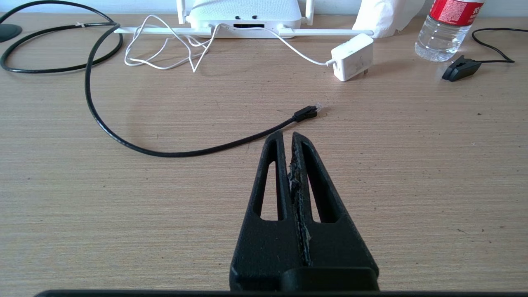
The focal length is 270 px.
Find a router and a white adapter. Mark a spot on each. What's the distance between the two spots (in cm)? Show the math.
Router: at (245, 17), depth ≈ 50.0 cm
White adapter: at (352, 57), depth ≈ 40.6 cm
Offset across the image ≈ 20.0 cm
Depth offset = 50.0 - 40.6 = 9.4 cm
Straight-line distance = √(offset across the image² + depth offset²) = √(20.0² + 9.4²) = 22.1 cm
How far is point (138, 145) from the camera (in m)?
0.337
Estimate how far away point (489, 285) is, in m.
0.230
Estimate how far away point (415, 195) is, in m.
0.290
